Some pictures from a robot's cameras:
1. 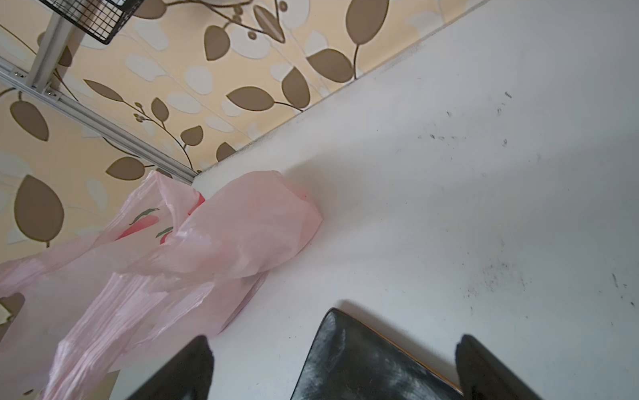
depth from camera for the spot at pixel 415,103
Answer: 41.8 cm.
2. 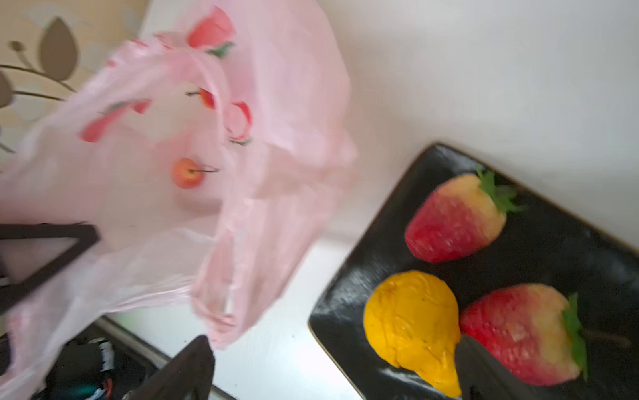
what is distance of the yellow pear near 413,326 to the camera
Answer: 17.0 cm.
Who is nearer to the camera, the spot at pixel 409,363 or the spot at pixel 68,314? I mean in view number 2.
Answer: The spot at pixel 409,363.
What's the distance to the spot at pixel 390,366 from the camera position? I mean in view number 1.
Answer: 26.2 cm.
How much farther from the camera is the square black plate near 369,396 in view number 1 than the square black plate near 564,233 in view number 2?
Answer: 8.4 cm.
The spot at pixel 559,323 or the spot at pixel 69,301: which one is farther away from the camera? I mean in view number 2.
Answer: The spot at pixel 69,301.
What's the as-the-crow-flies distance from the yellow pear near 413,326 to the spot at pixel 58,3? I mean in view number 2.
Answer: 79.8 cm.
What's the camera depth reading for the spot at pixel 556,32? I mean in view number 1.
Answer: 31.7 cm.
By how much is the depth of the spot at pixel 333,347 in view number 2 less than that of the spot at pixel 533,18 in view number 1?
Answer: 10.9 cm.
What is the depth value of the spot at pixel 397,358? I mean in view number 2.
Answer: 17.6 cm.
